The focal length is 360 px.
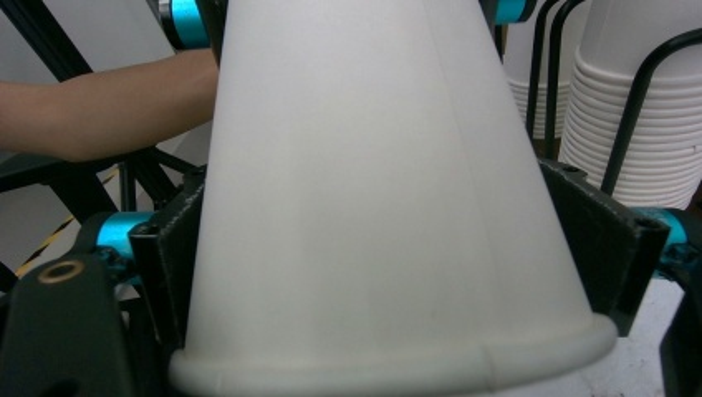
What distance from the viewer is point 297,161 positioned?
0.066m

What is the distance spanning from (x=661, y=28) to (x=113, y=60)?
9.919 ft

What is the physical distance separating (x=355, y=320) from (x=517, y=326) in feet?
0.096

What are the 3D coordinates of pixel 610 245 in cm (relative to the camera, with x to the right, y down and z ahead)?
(5.1, 0.9, 7.0)

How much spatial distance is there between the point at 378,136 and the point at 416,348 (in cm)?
3.8

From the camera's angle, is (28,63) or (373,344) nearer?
(373,344)

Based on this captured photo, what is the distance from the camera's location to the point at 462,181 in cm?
7.0

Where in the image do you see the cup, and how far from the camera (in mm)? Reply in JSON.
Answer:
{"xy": [373, 166], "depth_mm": 67}

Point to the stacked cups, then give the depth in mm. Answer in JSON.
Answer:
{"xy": [641, 128], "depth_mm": 179}

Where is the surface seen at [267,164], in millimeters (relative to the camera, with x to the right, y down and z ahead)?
(-15, -6, 66)

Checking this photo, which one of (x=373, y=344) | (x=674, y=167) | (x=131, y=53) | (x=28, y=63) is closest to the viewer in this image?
(x=373, y=344)

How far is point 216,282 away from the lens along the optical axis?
64mm

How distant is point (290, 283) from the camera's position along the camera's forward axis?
0.061 meters

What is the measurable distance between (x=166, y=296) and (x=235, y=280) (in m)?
0.019

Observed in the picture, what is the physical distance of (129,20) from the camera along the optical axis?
7.842ft

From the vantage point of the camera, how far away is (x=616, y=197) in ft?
0.683

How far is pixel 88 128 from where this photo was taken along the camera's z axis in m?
0.318

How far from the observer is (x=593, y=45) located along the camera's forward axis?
181mm
